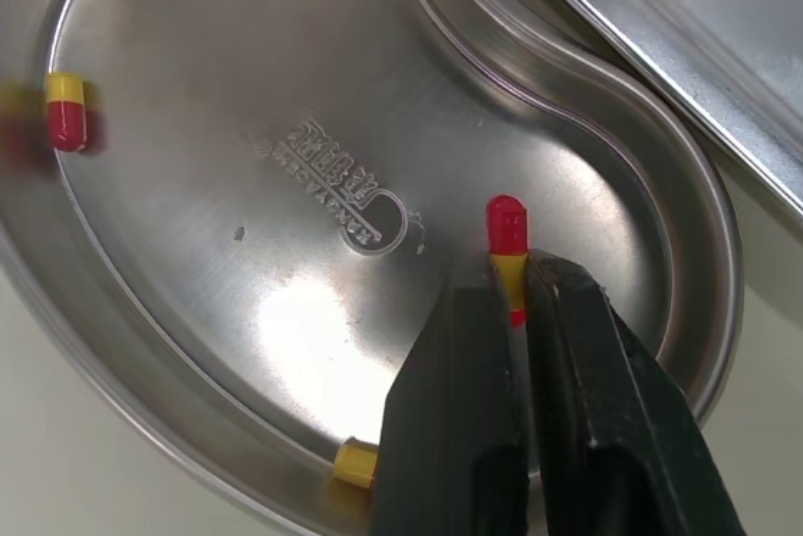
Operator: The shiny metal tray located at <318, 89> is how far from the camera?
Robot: It's about 13.9 cm away.
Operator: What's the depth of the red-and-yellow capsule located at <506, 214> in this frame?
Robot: It's about 11.2 cm away.
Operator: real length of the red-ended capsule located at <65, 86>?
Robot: Approximately 1.8 cm.
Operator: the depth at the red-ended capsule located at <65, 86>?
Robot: Depth: 12.9 cm.
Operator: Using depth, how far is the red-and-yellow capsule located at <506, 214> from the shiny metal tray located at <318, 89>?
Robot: roughly 6.1 cm
